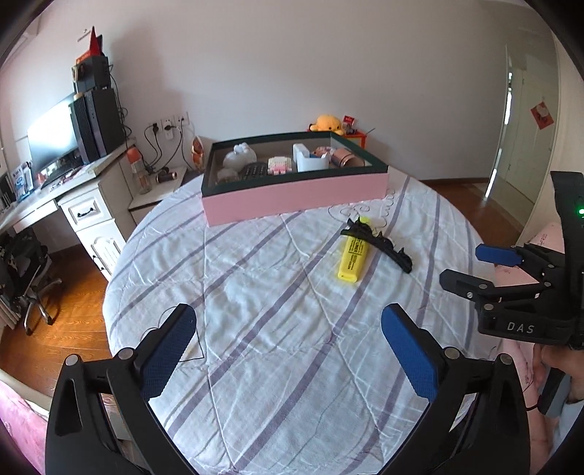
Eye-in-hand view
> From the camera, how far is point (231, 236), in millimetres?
~284 millimetres.
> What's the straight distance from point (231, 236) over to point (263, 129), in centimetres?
~120.7 centimetres.
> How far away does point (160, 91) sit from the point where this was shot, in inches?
~36.9 inches.
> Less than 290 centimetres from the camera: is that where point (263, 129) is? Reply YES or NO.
YES.
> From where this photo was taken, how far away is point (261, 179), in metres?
~0.285 metres.
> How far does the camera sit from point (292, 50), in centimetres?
~98.4 centimetres.
